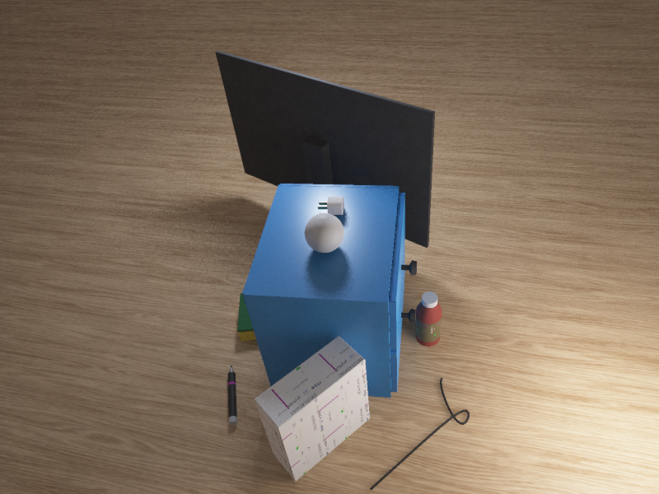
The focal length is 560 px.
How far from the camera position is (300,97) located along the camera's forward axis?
3.819 feet

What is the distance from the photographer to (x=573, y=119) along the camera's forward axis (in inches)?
65.20

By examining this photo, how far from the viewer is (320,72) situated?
2006 mm

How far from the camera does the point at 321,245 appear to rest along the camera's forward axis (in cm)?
91.5

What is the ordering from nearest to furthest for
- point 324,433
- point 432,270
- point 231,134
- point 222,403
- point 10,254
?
point 324,433 < point 222,403 < point 432,270 < point 10,254 < point 231,134

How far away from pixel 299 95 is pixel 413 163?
0.282m

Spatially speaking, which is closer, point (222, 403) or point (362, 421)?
point (362, 421)

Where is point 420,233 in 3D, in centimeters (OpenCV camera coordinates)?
(19.5, -2.9, 120.0)

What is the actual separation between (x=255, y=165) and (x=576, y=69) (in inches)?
45.86

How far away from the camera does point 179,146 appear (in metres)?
1.745

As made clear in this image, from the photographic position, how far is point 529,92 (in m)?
1.785

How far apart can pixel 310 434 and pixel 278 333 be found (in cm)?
17.5

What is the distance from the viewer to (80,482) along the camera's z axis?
998 millimetres

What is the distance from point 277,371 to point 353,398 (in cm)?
17.8

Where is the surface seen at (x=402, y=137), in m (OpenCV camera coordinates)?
(0.138, -0.207, 1.062)

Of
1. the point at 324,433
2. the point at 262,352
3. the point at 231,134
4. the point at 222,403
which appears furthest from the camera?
the point at 231,134

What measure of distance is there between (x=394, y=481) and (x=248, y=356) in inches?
15.24

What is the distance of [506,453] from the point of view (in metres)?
0.966

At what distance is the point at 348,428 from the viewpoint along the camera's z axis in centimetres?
99.4

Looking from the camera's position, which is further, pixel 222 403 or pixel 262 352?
pixel 222 403

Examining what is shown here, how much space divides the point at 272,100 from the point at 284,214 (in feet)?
1.066

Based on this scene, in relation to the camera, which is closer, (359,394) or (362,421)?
(359,394)

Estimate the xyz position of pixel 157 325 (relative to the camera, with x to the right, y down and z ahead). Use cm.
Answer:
(-38.1, 17.4, 124.0)
